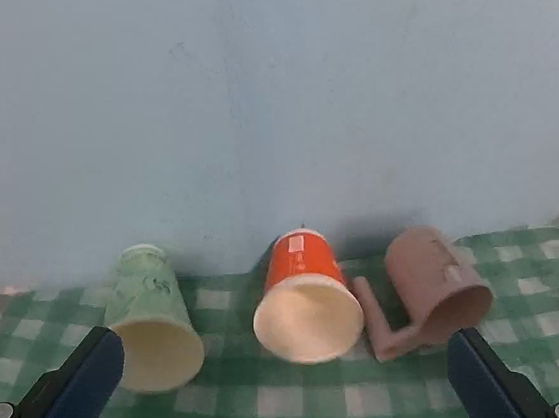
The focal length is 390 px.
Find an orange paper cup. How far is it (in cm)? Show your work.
Pixel: (308, 319)
Edge pixels: (253, 325), (344, 278)
Apparent size = √((344 - 253)² + (325 - 278)²) = 102 px
Actual size ≈ 8.0 cm
Distance from the camera = focal length · actual size / apparent size = 390 · 8.0 / 102 = 30.6 cm
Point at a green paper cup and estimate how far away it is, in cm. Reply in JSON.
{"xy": [145, 310], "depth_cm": 27.3}
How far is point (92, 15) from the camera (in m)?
0.26
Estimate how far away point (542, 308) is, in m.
0.33
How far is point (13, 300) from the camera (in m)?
0.39
